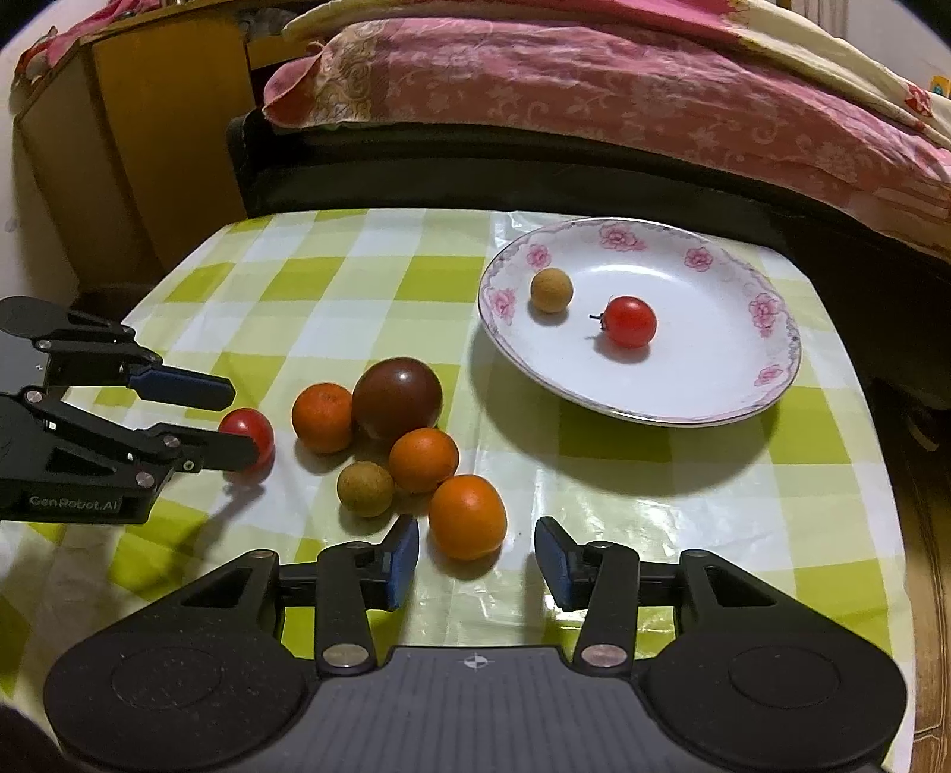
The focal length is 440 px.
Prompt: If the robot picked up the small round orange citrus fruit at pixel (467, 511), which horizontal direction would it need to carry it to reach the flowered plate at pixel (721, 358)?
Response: Right.

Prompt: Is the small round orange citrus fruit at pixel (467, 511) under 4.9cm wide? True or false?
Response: True.

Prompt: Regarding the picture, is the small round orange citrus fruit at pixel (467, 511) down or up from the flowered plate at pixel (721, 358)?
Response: Down.

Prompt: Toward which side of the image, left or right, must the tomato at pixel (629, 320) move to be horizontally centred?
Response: Left.

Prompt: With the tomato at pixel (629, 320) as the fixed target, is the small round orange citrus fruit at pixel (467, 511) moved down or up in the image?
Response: Up.

